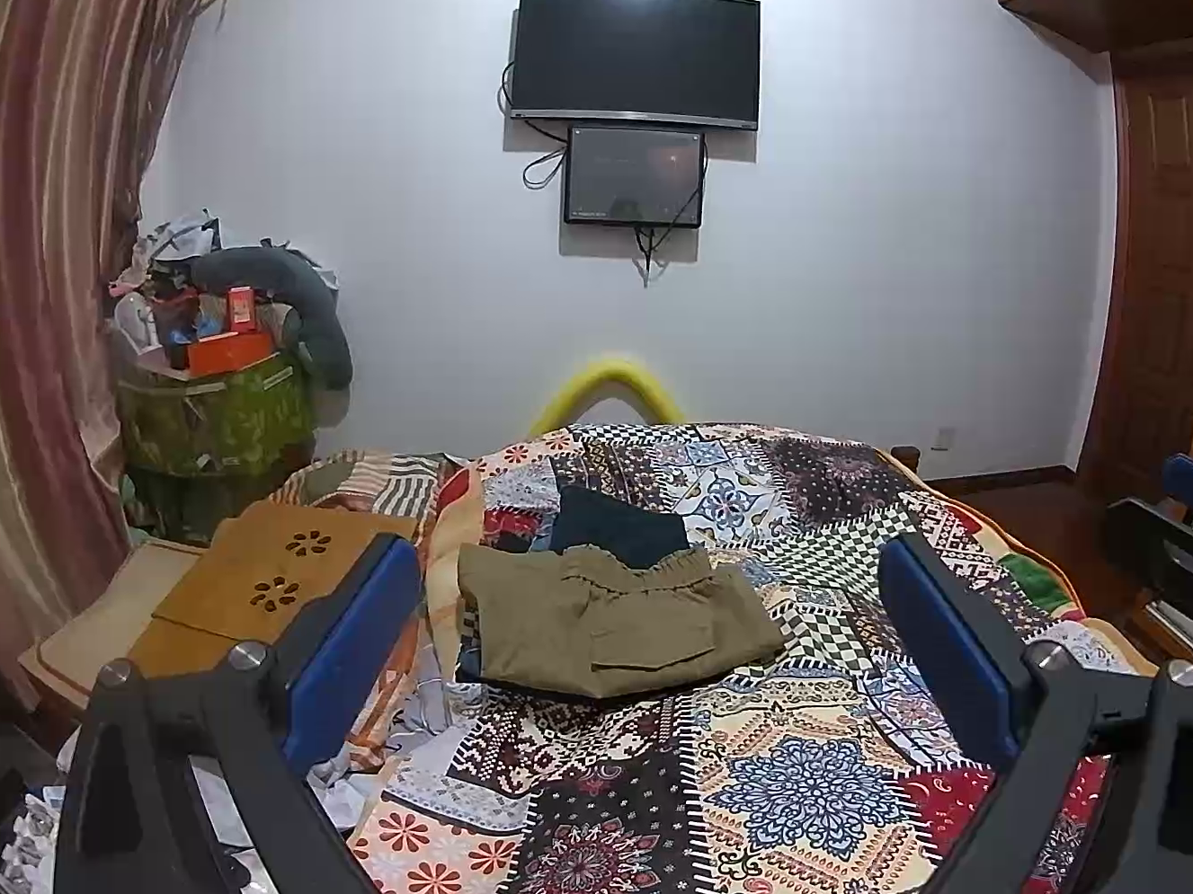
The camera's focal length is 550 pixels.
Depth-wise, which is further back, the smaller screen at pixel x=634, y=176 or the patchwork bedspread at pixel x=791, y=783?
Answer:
Comparing the patchwork bedspread at pixel x=791, y=783 and the smaller screen at pixel x=634, y=176, the more distant object is the smaller screen.
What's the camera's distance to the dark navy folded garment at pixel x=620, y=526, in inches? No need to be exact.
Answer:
The camera sees the dark navy folded garment at pixel x=620, y=526 at a depth of 29in.
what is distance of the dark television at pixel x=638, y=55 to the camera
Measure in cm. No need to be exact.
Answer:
The range from the camera to the dark television at pixel x=638, y=55 is 142cm.
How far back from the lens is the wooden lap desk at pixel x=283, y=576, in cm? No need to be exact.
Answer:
The wooden lap desk at pixel x=283, y=576 lies at roughly 64cm from the camera.
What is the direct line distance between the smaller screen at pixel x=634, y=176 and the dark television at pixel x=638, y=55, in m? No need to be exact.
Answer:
The distance of the smaller screen at pixel x=634, y=176 from the dark television at pixel x=638, y=55 is about 0.38m.
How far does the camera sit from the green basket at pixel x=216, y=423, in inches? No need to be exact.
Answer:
From the viewpoint of this photo, the green basket at pixel x=216, y=423 is 46in away.
